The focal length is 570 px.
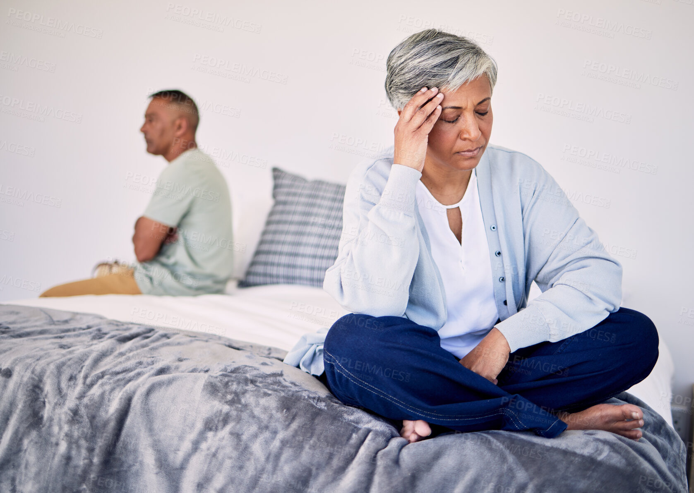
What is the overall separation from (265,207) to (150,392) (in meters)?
1.75

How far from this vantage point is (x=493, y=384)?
1.13 meters

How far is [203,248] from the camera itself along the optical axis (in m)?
2.50

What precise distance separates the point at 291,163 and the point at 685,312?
2.04 meters

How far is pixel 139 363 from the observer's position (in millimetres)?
1352

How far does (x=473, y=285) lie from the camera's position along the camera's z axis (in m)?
1.42

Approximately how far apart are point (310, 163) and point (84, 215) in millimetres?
1510

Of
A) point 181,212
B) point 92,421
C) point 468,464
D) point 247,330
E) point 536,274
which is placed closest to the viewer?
point 468,464

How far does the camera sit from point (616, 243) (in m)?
2.60

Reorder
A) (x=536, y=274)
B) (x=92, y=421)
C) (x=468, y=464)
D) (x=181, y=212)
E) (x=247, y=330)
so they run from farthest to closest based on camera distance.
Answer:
(x=181, y=212), (x=247, y=330), (x=536, y=274), (x=92, y=421), (x=468, y=464)

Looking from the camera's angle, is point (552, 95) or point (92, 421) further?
point (552, 95)

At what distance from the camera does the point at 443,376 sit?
44.8 inches

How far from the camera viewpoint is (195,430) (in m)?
1.14

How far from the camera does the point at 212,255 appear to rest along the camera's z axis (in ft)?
8.24

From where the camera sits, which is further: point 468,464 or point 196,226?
point 196,226

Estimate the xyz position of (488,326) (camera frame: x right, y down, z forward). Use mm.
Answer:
(359, 204, 1452)

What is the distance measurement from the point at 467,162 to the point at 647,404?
0.82m

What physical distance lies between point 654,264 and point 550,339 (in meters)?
1.57

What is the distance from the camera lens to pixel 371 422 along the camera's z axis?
1.16m

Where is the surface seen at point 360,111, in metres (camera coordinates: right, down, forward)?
(0.07, -0.71, 3.03)

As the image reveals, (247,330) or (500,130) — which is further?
(500,130)

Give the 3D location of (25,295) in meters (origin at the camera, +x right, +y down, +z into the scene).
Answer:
(-2.04, 0.31, 3.64)

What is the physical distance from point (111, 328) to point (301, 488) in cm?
88
